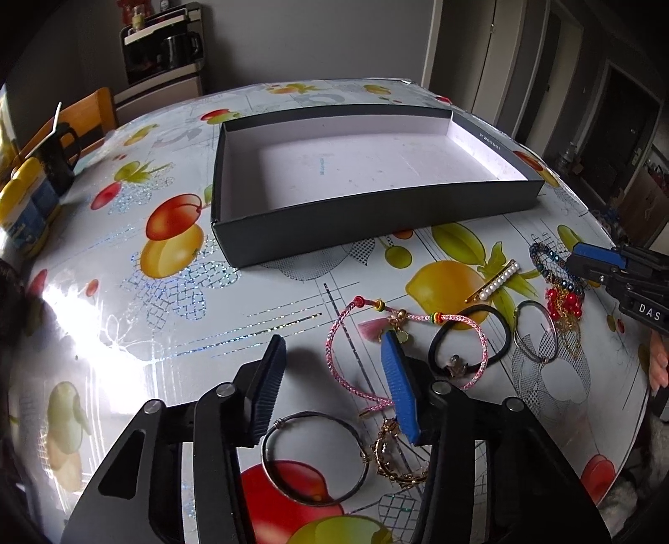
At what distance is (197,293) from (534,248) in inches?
10.53

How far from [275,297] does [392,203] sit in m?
0.09

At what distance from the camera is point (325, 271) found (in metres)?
0.16

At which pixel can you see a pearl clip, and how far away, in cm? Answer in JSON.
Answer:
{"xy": [498, 280], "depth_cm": 15.6}

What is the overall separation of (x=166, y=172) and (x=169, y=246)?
0.13 meters

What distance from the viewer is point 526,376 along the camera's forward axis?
0.12 m

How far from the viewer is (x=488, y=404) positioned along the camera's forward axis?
0.228ft

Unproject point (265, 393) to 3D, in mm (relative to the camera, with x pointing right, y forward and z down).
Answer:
(-24, 81, 41)

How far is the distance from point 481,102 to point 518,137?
106.7 cm

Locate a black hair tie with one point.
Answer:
(502, 331)

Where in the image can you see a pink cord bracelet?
(335, 347)

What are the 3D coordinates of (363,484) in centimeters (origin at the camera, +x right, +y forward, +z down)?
(1.3, 9.0, 9.6)

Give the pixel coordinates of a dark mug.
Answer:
[59, 155]

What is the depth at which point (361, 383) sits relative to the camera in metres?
0.12

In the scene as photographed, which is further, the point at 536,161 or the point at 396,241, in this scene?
the point at 536,161

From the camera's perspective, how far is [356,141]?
261 millimetres

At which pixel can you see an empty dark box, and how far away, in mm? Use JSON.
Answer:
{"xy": [376, 218], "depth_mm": 162}

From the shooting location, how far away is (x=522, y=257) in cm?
17.6

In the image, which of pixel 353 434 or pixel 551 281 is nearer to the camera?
pixel 353 434

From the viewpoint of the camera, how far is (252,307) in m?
0.14

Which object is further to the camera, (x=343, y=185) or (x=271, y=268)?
(x=343, y=185)

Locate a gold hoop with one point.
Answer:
(389,465)

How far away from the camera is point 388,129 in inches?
10.96
